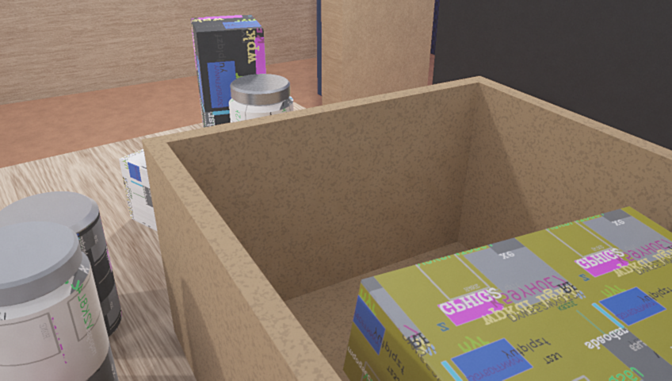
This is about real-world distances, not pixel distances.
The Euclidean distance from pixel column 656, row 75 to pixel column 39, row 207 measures 0.768 m.
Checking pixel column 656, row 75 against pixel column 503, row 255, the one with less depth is pixel column 503, row 255.
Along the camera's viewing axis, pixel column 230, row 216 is 0.428 m out.
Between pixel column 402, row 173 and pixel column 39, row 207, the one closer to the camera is pixel column 39, row 207.
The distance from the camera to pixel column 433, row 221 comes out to 0.545 m.
